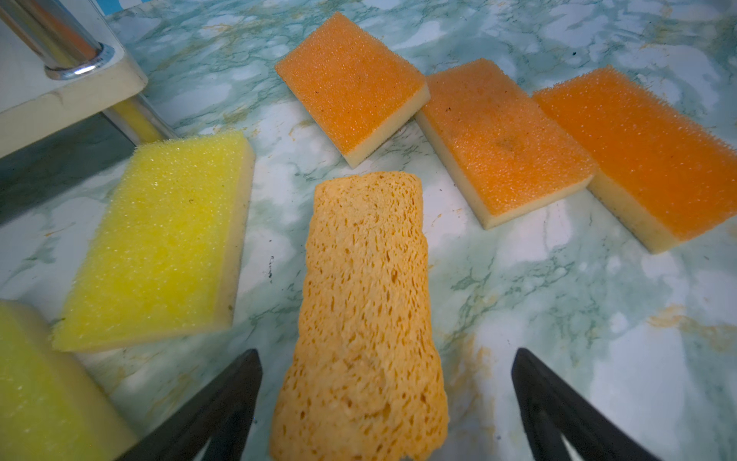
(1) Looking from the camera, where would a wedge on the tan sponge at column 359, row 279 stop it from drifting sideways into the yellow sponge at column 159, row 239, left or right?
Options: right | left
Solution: left
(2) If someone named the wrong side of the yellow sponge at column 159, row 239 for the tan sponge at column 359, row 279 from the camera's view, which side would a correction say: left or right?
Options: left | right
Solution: right
